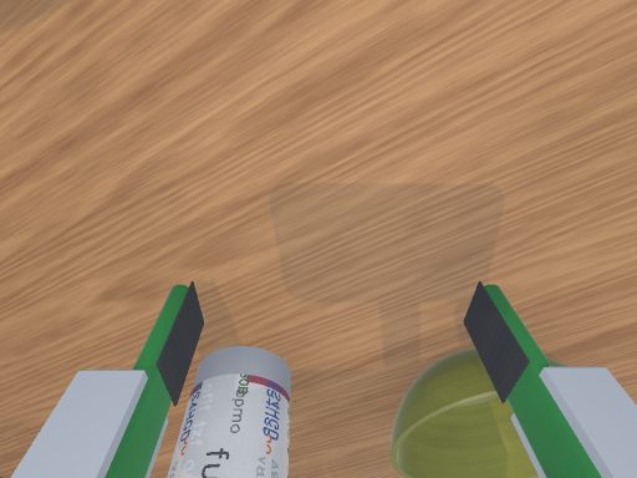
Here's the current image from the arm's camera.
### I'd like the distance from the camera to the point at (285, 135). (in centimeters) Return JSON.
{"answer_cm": 10.4}

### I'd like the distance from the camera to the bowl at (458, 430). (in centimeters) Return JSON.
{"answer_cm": 19.6}

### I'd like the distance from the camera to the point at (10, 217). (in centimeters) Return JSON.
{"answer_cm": 11.7}

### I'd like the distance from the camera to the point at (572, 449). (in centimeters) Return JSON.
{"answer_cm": 8.0}

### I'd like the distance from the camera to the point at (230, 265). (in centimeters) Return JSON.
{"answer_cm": 13.4}

